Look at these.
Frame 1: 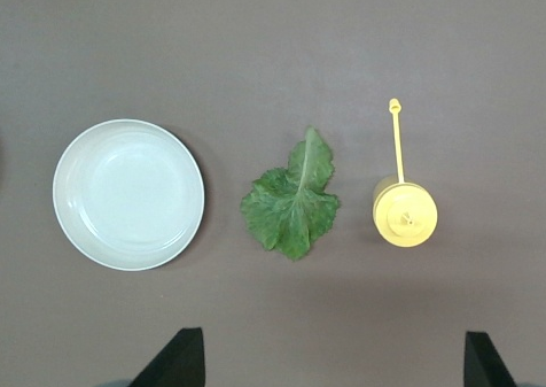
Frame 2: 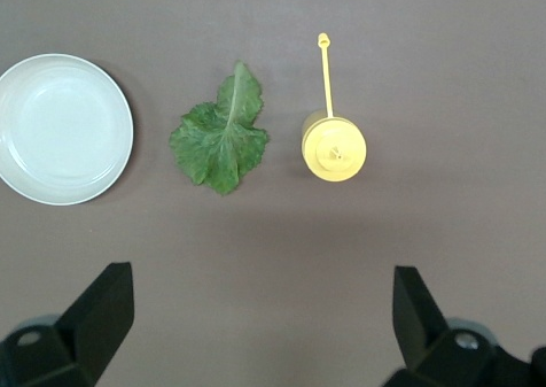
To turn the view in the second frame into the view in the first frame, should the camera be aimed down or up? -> Up.
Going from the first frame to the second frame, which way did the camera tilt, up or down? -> Down.
